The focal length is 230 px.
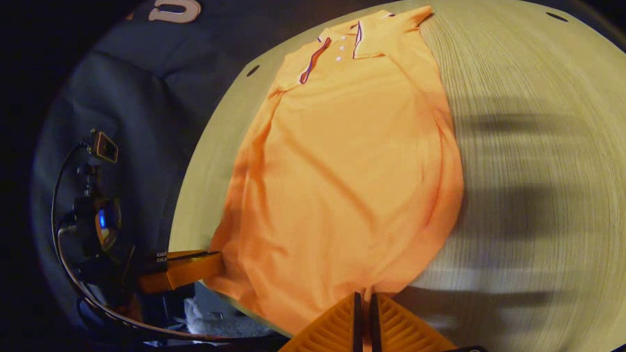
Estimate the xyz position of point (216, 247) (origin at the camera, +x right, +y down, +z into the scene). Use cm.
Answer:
(-13.8, 10.5, 27.7)

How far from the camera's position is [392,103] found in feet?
0.687

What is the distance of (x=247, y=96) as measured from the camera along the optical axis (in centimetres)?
47.7

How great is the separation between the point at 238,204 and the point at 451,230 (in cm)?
24.5

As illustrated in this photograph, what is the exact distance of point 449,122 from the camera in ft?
0.524

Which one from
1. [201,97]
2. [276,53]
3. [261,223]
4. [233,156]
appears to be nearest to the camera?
[261,223]

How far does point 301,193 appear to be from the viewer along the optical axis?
0.223 meters

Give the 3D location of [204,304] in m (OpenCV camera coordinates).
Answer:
(-0.214, 0.245, 0.309)

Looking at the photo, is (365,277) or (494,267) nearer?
(494,267)

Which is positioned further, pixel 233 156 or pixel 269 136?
pixel 233 156

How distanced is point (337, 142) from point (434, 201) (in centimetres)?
12.1

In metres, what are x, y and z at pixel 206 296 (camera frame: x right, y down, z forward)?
(-0.207, 0.231, 0.318)

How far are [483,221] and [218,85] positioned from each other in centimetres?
94.8

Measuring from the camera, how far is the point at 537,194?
0.316ft

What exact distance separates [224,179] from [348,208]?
25.2cm

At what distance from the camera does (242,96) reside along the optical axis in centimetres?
50.1

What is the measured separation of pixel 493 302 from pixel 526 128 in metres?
0.158

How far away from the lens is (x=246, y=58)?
0.673 metres

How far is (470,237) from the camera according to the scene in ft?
0.386

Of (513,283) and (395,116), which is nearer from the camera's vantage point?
(513,283)

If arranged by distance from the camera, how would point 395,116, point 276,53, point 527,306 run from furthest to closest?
point 276,53
point 395,116
point 527,306

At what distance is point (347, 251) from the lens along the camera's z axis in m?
0.167

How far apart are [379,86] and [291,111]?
0.429ft
